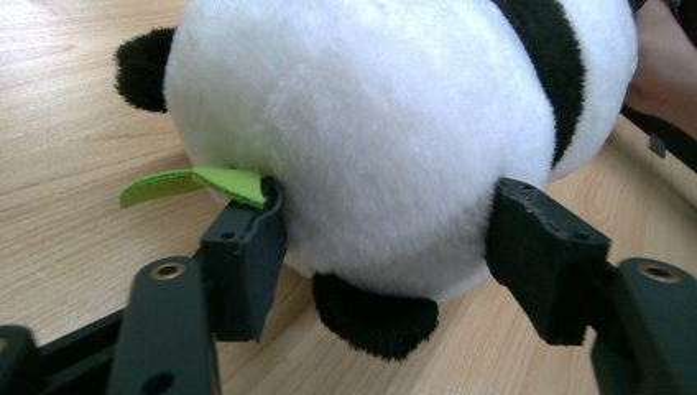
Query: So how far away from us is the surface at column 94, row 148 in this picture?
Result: around 15 cm
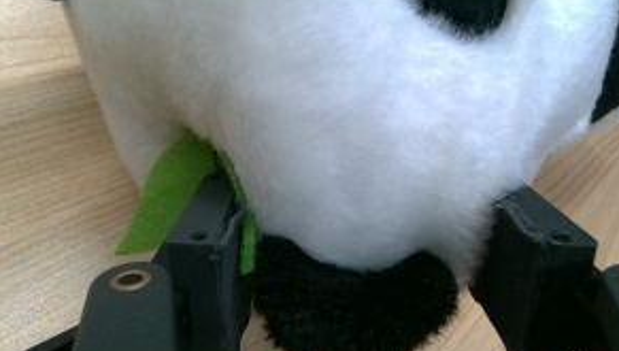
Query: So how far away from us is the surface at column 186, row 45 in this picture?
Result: around 8 cm
